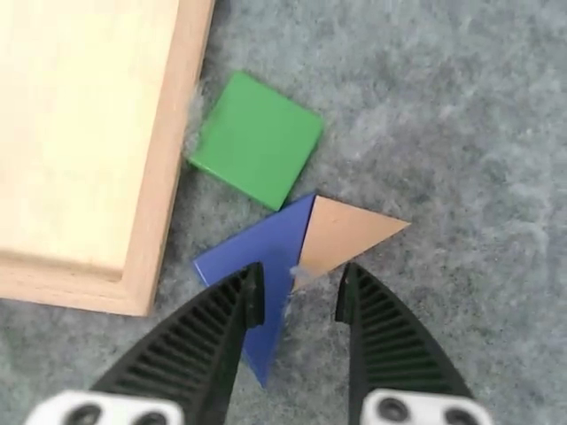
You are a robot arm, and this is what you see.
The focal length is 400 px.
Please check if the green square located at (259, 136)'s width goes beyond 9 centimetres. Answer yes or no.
No
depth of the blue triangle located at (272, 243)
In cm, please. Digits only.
13.5
